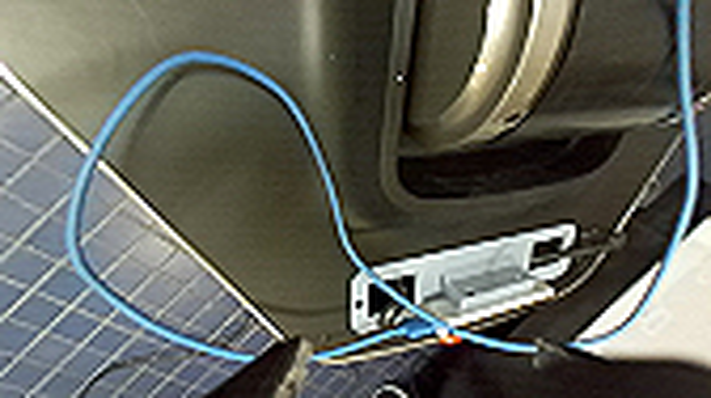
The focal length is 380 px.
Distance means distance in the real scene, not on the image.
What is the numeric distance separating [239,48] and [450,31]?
0.333 ft

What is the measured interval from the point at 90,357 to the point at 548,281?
0.648 m

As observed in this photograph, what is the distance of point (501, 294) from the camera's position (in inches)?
11.30

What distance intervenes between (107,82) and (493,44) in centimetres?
16.7

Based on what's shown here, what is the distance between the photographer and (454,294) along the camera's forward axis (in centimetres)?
28.4

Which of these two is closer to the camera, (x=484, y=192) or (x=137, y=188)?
(x=137, y=188)

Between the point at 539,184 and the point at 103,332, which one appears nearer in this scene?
the point at 539,184

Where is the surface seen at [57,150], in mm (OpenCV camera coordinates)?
(-350, -71, 449)

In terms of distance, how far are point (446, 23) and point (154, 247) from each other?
0.522m

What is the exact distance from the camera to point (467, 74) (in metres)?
0.161

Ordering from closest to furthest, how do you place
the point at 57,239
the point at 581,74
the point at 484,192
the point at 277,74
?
the point at 581,74
the point at 277,74
the point at 484,192
the point at 57,239

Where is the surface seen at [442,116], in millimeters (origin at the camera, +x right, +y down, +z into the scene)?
(44, -44, 180)

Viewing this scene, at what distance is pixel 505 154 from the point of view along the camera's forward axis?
0.308m

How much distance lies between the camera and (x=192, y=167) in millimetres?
196

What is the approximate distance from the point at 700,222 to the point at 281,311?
83.8cm

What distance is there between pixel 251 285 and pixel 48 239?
414 millimetres

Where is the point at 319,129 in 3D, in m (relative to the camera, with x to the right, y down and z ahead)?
(-0.018, -0.046, 0.215)

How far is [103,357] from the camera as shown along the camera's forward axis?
23.21 inches

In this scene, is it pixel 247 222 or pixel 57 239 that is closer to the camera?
pixel 247 222

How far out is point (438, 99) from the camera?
0.591ft

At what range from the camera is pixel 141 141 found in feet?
0.601

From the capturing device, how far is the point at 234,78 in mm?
190

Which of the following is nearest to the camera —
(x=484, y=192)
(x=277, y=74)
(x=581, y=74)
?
(x=581, y=74)
